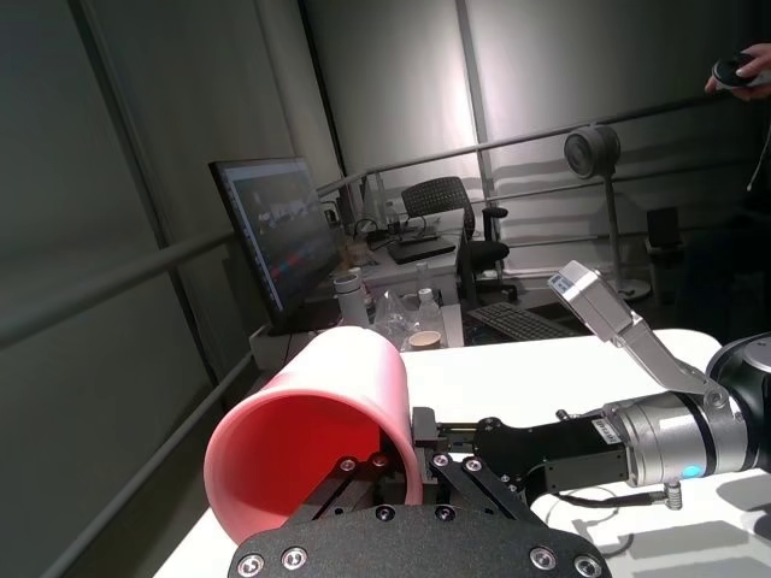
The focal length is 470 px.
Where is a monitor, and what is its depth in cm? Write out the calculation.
Pixel: (269, 195)
Opposite edges: (255, 160), (309, 293)
Apparent span = sqrt((309 - 255)^2 + (293 - 160)^2) = 144 px
Actual span ≈ 37.5 cm
Depth = focal length * actual span / apparent span = 470 * 37.5 / 144 = 122.4 cm
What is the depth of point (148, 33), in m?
1.487
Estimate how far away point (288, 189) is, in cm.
137.7
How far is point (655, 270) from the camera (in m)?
2.516
